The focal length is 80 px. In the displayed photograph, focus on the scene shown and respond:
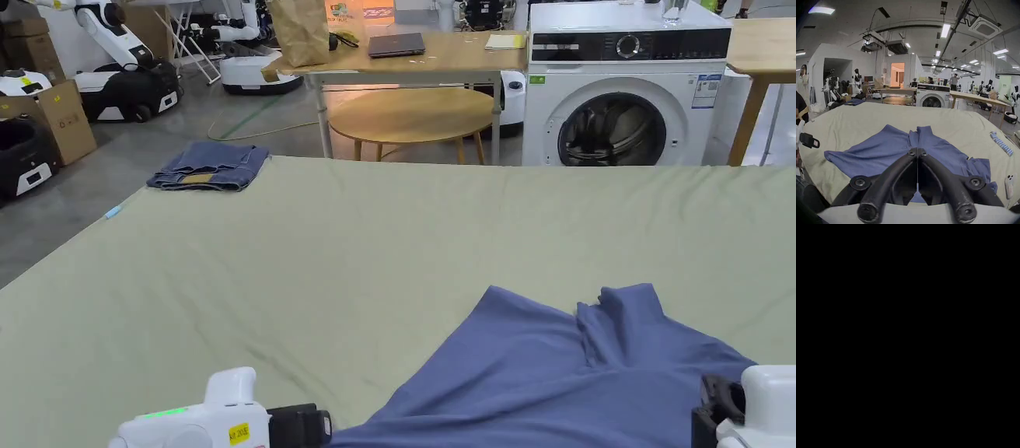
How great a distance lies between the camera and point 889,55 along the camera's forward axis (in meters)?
5.515

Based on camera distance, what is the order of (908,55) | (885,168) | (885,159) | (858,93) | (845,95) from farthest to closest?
1. (908,55)
2. (858,93)
3. (845,95)
4. (885,159)
5. (885,168)

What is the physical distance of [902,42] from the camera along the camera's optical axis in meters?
4.052

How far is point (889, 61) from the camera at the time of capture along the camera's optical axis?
572.6cm

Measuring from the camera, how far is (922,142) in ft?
1.308

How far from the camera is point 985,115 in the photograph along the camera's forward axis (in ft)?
7.451

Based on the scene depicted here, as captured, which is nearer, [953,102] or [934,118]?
[934,118]

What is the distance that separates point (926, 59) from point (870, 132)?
8946 millimetres

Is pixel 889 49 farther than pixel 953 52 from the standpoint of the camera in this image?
No

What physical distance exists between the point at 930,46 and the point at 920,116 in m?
8.999

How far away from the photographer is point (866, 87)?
4.251 meters

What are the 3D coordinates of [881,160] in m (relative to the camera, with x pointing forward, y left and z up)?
(0.290, 0.111, -0.195)

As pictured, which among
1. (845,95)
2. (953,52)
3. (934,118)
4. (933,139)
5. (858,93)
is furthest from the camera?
(953,52)

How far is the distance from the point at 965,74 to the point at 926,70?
393.0 centimetres

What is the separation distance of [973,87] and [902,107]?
6.370 meters

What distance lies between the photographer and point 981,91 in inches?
138.63

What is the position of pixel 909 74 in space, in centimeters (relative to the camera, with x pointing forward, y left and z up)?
(589.1, -5.8, 285.8)

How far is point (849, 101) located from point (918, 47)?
8706 mm

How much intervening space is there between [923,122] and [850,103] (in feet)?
3.339

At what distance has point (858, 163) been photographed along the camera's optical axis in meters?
0.259

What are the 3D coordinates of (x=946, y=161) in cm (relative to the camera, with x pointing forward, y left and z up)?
(28.2, -15.8, -20.8)

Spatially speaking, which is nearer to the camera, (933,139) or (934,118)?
(933,139)

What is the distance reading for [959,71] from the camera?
6241 mm
